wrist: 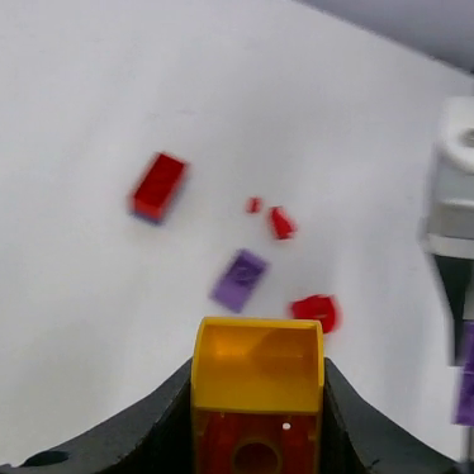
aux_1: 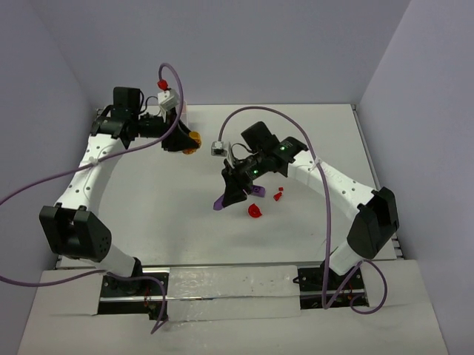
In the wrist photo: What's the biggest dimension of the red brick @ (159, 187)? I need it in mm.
70 mm
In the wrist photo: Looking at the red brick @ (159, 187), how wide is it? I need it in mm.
35 mm
